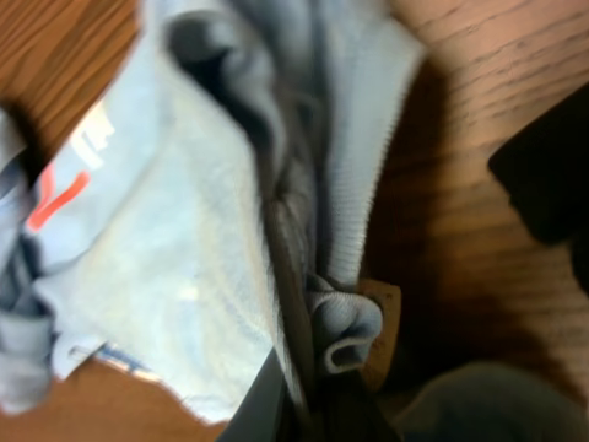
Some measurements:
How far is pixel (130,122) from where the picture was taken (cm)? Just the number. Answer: 18.2
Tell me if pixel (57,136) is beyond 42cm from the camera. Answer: No.
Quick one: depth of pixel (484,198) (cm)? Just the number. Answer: 13.2
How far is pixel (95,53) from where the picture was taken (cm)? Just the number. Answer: 20.2
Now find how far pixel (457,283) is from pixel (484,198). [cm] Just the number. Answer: 3.3
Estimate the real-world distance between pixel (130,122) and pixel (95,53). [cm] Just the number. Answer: 5.1
